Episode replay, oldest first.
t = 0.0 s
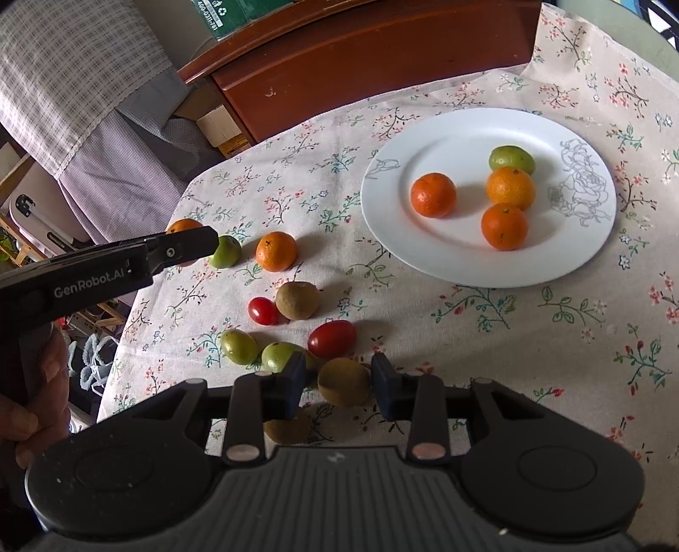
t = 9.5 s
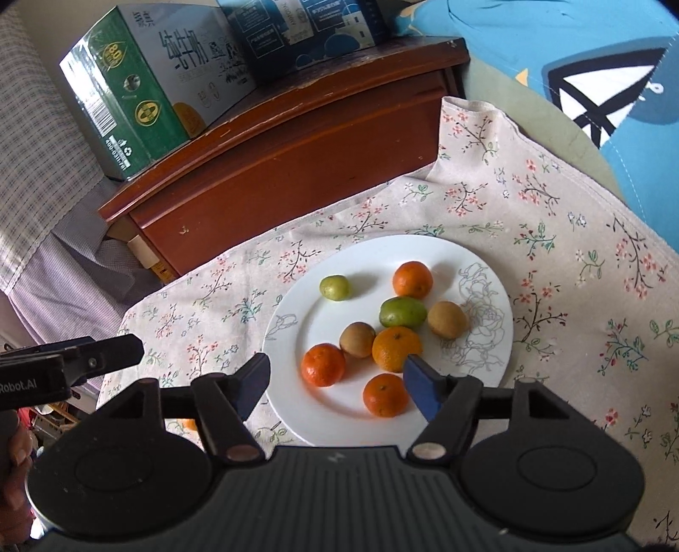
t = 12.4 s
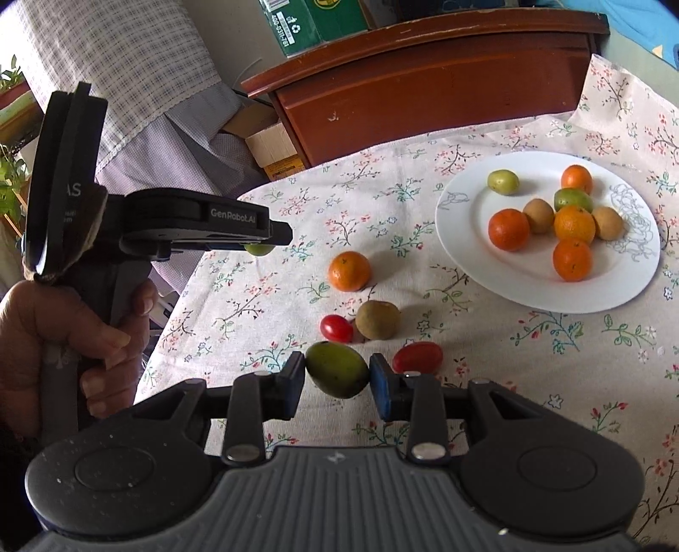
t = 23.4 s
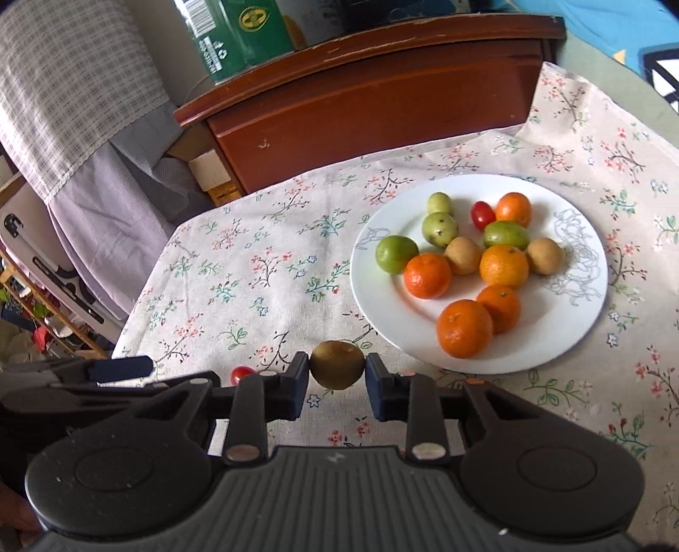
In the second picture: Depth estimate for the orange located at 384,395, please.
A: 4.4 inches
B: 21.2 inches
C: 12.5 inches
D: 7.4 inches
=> D
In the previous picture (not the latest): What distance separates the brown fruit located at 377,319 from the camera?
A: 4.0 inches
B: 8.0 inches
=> B
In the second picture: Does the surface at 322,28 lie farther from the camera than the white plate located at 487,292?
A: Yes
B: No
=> A
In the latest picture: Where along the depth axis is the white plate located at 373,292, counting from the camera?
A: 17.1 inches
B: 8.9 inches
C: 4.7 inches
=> B
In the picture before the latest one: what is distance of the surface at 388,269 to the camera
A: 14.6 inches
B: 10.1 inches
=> B
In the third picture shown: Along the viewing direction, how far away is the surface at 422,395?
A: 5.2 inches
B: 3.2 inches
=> B
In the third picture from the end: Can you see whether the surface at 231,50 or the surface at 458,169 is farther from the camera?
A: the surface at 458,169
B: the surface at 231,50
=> B
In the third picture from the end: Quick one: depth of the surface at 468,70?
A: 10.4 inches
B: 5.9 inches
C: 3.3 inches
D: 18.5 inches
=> A
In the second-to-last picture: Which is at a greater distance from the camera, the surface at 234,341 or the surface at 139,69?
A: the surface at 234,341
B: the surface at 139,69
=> B
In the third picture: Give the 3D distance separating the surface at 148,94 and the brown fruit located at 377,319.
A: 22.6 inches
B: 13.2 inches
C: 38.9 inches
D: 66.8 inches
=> A
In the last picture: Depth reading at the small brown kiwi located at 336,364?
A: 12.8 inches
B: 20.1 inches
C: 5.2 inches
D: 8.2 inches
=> C
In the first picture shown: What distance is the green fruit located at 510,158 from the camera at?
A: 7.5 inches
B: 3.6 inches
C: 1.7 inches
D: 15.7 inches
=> A
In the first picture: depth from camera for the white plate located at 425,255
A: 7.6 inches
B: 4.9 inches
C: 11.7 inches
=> A
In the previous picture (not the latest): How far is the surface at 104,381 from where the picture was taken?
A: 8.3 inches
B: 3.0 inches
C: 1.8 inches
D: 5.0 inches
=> D
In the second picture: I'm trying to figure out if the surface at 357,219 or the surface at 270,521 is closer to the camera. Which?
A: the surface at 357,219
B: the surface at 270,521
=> B
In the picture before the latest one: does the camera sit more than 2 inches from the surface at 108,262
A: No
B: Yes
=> B
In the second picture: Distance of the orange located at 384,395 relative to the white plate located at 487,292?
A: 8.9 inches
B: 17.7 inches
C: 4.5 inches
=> C
